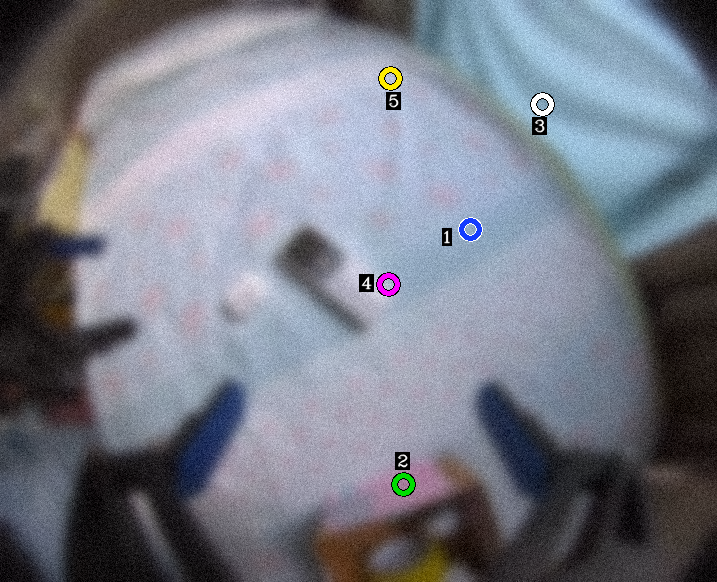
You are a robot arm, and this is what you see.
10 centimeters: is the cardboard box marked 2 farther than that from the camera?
Yes.
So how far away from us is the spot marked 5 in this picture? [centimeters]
39.2 centimeters.
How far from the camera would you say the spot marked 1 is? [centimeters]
33.6 centimeters.
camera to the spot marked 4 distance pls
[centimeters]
32.3 centimeters.
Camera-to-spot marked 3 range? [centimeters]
42.9 centimeters.
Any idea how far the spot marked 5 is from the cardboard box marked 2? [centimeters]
63.4 centimeters.
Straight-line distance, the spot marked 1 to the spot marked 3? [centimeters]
50.8 centimeters.
